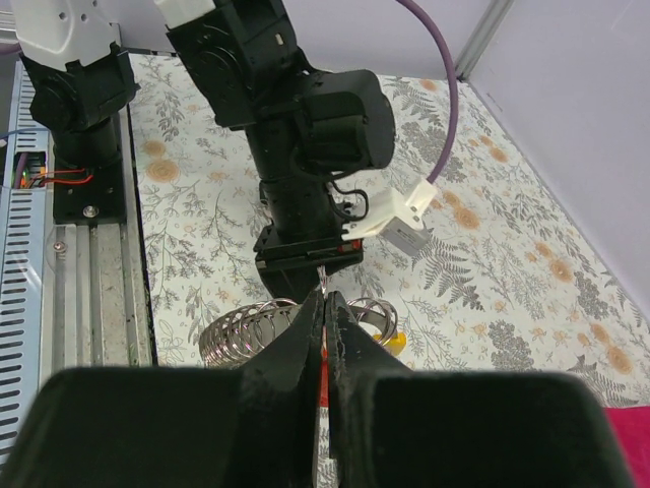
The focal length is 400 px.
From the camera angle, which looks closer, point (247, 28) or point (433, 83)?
point (247, 28)

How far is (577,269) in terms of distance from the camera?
25.14 inches

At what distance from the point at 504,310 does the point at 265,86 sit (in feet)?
1.43

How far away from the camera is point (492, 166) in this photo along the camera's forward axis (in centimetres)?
73.4

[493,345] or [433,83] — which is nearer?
[493,345]

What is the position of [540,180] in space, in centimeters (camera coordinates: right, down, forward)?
(40.8, -13.1, 75.8)

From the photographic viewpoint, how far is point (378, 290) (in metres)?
0.50

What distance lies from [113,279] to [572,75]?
2.663 ft

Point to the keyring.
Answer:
[243, 330]

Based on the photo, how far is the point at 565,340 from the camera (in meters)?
0.55

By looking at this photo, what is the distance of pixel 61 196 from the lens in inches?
16.96

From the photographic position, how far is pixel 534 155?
0.79 m

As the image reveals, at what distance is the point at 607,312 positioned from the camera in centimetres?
60.4

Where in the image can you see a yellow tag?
(395, 340)

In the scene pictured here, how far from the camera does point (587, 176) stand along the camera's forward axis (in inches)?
27.89

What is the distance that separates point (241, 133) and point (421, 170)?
297 millimetres

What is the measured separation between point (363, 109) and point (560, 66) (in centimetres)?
67.1

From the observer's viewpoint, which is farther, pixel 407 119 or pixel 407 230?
pixel 407 119

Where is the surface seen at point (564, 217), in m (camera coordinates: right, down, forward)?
(0.426, -0.057, 0.713)
